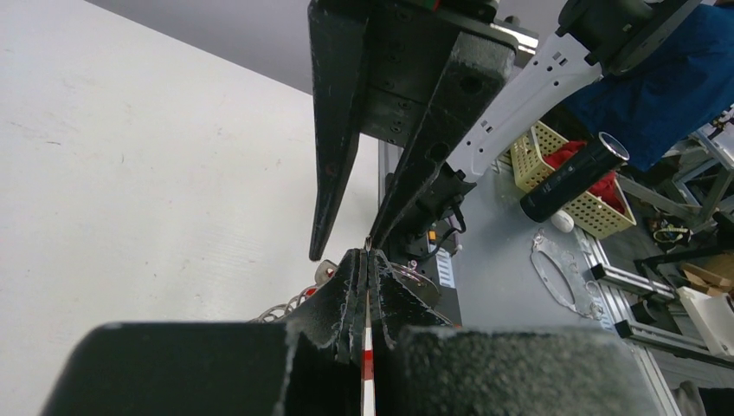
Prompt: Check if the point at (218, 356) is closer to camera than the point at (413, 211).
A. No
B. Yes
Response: B. Yes

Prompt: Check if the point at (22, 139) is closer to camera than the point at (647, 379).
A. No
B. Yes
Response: B. Yes

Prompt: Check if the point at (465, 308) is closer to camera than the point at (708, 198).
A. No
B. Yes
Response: B. Yes

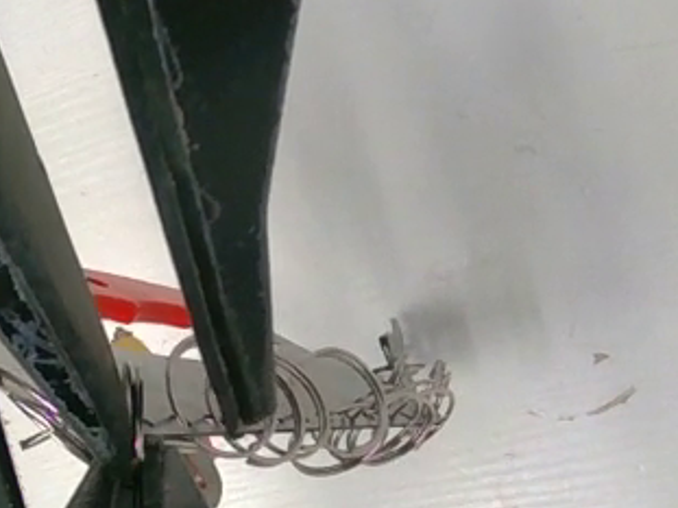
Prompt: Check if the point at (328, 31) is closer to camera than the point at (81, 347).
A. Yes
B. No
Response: B. No

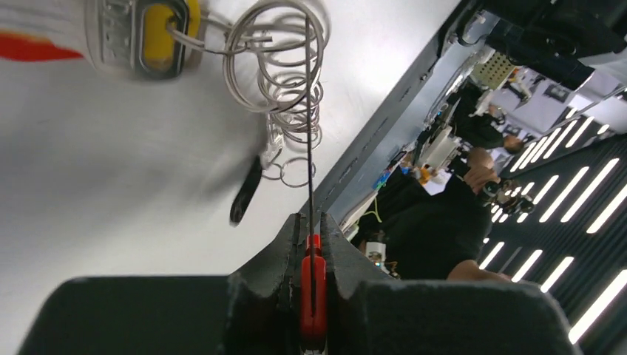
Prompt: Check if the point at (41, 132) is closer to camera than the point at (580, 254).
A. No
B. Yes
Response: B. Yes

